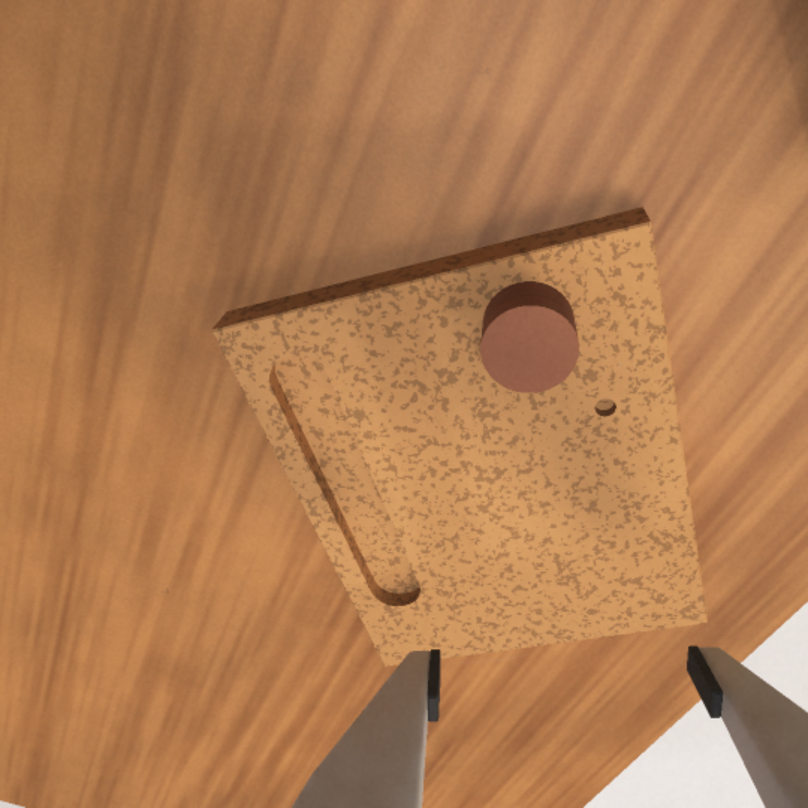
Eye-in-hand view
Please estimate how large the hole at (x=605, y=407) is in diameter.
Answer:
0.5 centimetres
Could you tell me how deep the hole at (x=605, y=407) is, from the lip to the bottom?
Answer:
0.3 centimetres
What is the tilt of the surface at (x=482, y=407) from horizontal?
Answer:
0°
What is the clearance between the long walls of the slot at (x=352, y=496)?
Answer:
1.6 centimetres
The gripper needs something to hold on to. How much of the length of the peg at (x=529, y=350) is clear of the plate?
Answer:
1.4 centimetres
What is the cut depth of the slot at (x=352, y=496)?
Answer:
0.5 centimetres
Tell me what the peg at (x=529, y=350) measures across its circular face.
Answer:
2.2 centimetres
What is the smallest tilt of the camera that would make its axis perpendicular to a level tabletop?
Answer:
33°
